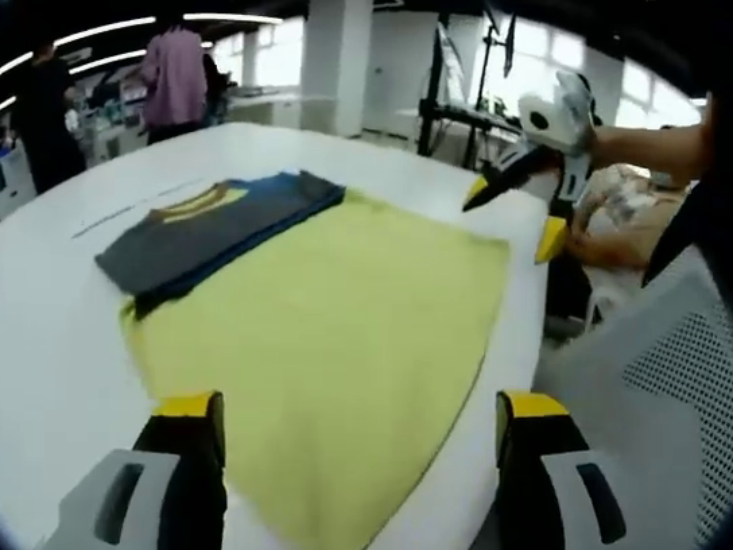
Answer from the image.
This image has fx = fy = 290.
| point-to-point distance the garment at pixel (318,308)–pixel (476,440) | 153 millimetres |
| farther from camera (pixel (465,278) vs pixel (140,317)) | Pixel (465,278) |
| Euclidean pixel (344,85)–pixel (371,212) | 4389 millimetres |
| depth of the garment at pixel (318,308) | 225 millimetres |
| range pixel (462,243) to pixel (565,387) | 217 millimetres |
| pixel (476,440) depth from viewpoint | 150 millimetres |
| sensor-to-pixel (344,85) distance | 3713 millimetres |
